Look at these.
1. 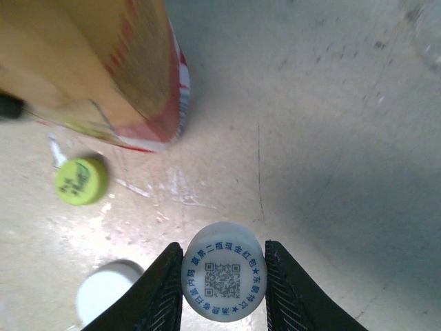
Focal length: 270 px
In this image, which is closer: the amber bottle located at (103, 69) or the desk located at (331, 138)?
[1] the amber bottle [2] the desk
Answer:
1
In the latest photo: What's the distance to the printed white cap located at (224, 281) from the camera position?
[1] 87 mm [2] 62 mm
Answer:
1
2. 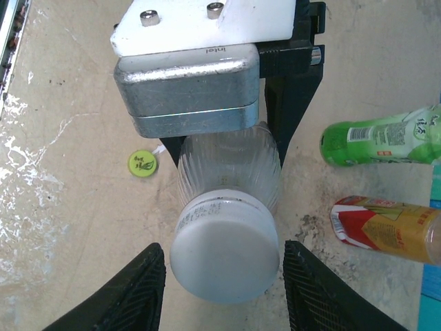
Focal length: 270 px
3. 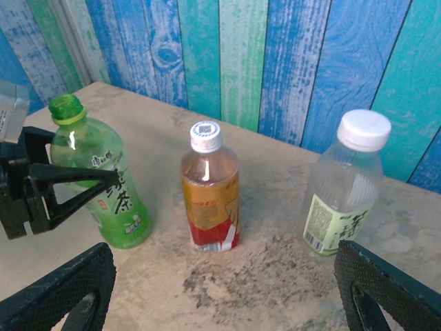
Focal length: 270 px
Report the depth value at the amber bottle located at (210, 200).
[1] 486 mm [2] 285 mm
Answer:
2
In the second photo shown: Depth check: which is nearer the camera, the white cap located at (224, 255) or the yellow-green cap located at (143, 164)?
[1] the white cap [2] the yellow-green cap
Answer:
1
